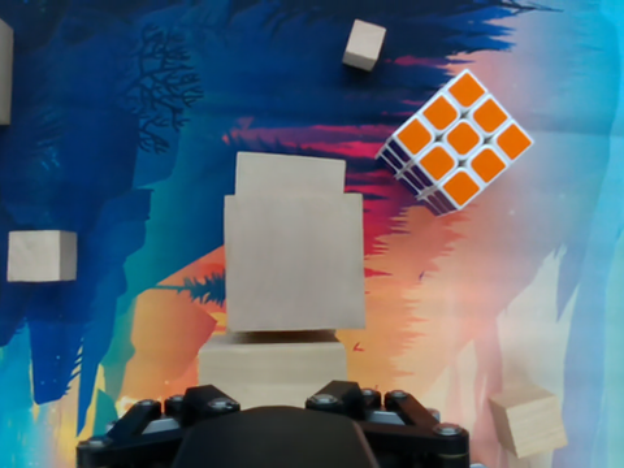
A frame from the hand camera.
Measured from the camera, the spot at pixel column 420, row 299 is 0.37 meters away.
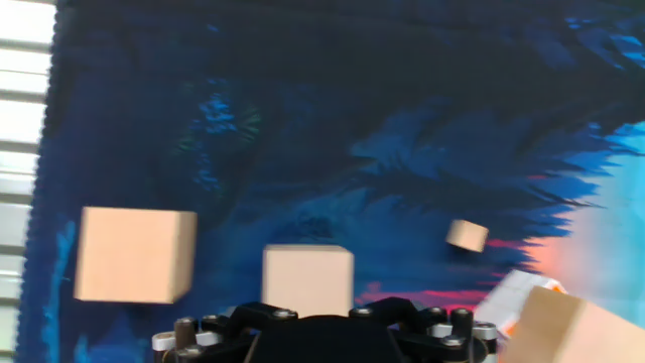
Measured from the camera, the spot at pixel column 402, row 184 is 0.38 meters away.
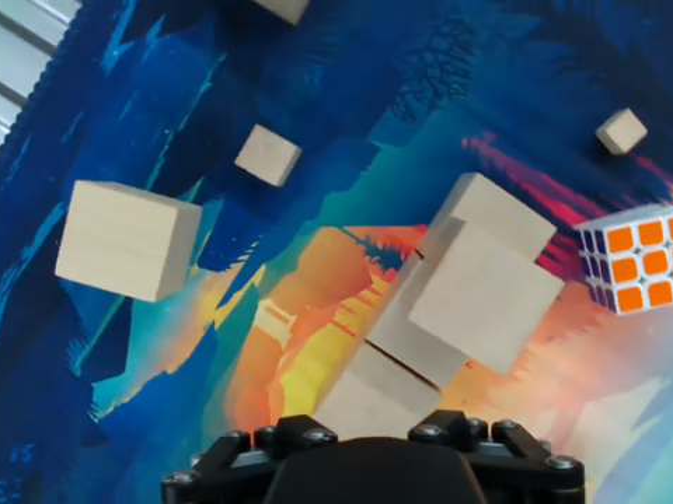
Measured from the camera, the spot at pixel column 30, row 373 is 0.46 meters away.
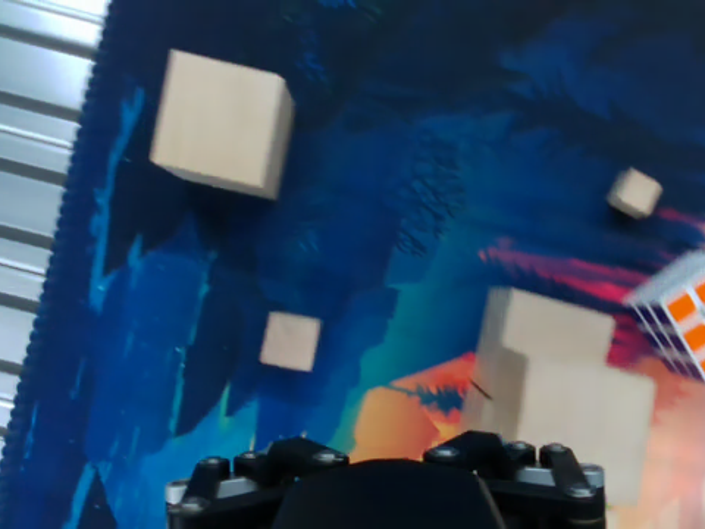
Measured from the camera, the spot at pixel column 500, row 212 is 0.42 meters away.
